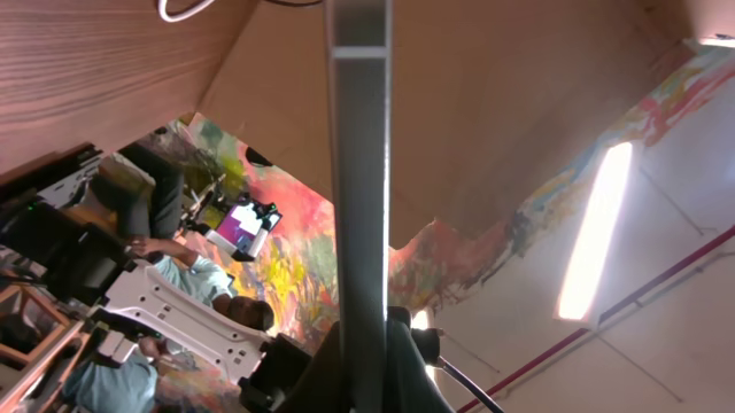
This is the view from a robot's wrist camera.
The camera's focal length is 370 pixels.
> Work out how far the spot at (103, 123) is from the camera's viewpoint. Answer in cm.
about 52.7 centimetres
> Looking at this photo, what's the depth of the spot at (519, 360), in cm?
about 244.4 centimetres
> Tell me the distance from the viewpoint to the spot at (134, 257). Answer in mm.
about 447 millimetres
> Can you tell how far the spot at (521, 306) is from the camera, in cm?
about 249.2 centimetres
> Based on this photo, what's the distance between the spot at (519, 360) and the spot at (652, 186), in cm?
about 133.2 centimetres
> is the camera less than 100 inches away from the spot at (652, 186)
yes
